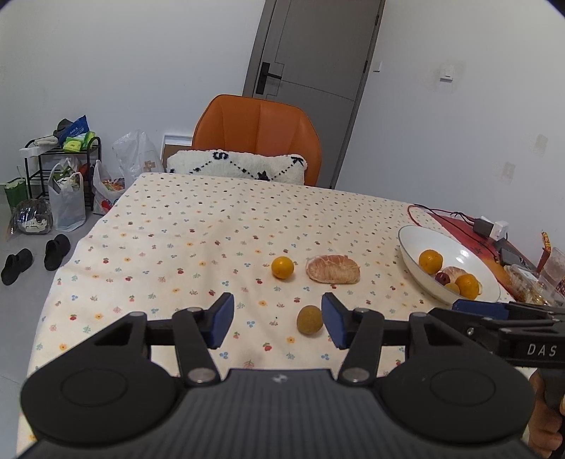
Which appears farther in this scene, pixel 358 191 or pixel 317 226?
pixel 358 191

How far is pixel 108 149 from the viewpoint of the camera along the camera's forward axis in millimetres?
1545

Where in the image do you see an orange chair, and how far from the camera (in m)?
[257,130], 0.922 m

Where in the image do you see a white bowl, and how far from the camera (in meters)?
(413, 243), 0.407 meters

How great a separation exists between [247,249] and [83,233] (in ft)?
5.149

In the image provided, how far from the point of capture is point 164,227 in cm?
32.7

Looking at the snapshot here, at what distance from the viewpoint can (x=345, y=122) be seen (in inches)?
73.86

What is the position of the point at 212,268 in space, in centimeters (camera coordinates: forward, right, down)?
(28.1, -7.3, 3.5)

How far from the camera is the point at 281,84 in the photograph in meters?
1.619

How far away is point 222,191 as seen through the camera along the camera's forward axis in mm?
464

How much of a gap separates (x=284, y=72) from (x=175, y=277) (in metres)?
1.777

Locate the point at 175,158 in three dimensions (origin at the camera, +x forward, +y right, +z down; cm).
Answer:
(71.8, -31.0, -23.0)

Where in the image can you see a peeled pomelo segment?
(332,269)

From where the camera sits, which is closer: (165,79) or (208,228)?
(208,228)

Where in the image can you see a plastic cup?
[552,264]

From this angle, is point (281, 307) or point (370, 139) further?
point (370, 139)

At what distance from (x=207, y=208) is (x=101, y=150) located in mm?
1745

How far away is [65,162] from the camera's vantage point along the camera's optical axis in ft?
4.192

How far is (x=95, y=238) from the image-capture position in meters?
0.266

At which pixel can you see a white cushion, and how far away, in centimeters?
(236,166), 79.1 centimeters

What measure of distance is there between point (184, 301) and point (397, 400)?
0.214 m

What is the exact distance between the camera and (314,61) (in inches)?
61.65

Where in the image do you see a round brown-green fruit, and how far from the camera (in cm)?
(309, 319), 22.4 cm
